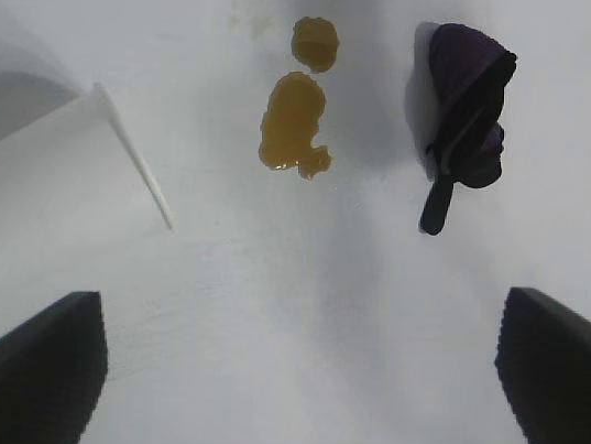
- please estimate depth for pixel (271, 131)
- ~29.3 cm.
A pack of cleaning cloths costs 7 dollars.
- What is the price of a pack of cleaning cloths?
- 7 dollars
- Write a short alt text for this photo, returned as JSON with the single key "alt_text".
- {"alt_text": "Brown spots and a crumpled dark cloth on a white surface, with a white object at the left and dark gripper fingers in the lower corners."}
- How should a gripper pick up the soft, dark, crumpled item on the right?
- Pinch a raised fold and lift it straight up, keeping it clear of anything wet nearby.
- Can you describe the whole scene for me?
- A pale white surface is seen from above, with several amber-brown spots near the top. A crumpled dark cloth-like item lies at the upper right, and a plain white object is partly in view at the left. Dark gripper fingers reach in from the two lower corners.
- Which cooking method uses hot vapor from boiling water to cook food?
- Steaming
